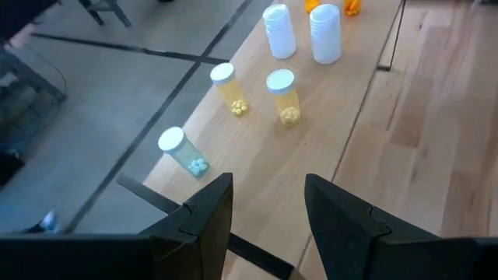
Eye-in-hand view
**Question:** Tell me the distance between the yellow medicine bottle seen at x=223, y=78 and the white cap seen at x=278, y=80.
**Answer:** 6.2cm

**Question:** Tell me if the white cap seen at x=278, y=80 would slide into a 4cm opening without touching the sides. Yes or no?
**Answer:** yes

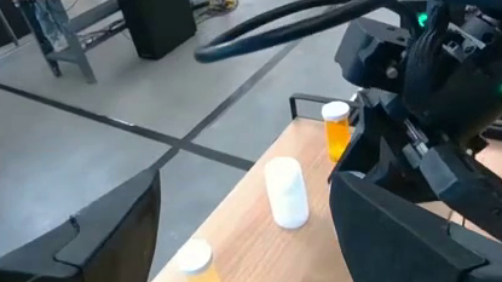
**Question:** Tell me the distance between the white bottle seen at x=286, y=190 and the yellow medicine bottle seen at x=195, y=255.
**Answer:** 10.2cm

**Question:** Tell me if the white bottle seen at x=286, y=190 would slide into a 7cm opening without touching the sides. Yes or no?
**Answer:** yes

